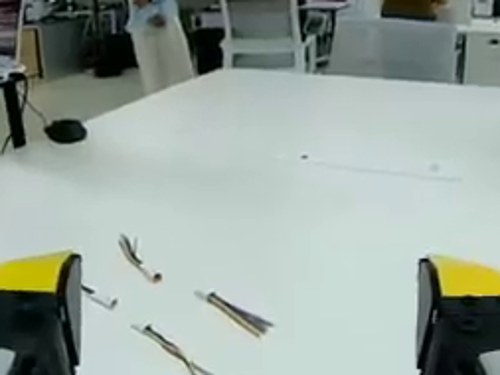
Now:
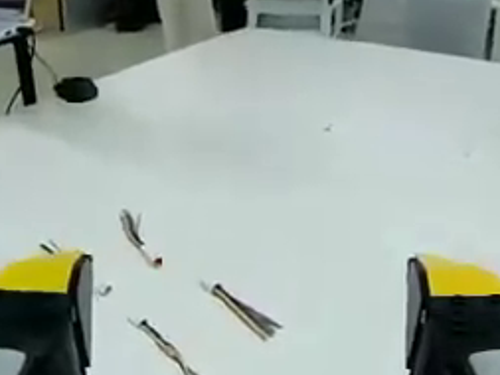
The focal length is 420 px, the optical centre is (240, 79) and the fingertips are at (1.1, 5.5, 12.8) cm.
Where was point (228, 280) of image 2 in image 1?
[220, 289]
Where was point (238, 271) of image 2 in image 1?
[230, 278]
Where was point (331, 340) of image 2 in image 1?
[320, 333]
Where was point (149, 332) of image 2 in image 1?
[152, 335]
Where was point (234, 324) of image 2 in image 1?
[229, 326]
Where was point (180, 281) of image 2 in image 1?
[178, 292]
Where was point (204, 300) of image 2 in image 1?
[200, 307]
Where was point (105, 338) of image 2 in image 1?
[109, 342]
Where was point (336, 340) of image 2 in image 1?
[325, 333]
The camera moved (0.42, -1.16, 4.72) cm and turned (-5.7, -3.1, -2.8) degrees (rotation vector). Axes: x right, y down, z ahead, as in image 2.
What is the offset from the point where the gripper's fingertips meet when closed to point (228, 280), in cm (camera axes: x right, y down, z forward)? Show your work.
Same point in image 1: (220, 289)
Lens distortion: too large to triangulate
Depth ≈ 32.6 cm
Right of the camera ≈ -1.0 cm
Down from the camera ≈ 17.1 cm
From the fingertips = (right, down, depth) − fingertips = (-1.0, 17.1, 32.6) − (1.1, 5.5, 12.8) = (-2.1, 11.6, 19.8) cm
Between the fingers? no
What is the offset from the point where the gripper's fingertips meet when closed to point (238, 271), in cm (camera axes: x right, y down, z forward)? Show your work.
Same point in image 1: (230, 278)
Lens distortion: too large to triangulate
Depth ≈ 33.8 cm
Right of the camera ≈ -0.2 cm
Down from the camera ≈ 16.7 cm
From the fingertips = (right, down, depth) − fingertips = (-0.2, 16.7, 33.8) − (1.1, 5.5, 12.8) = (-1.3, 11.2, 21.0) cm
Between the fingers? no
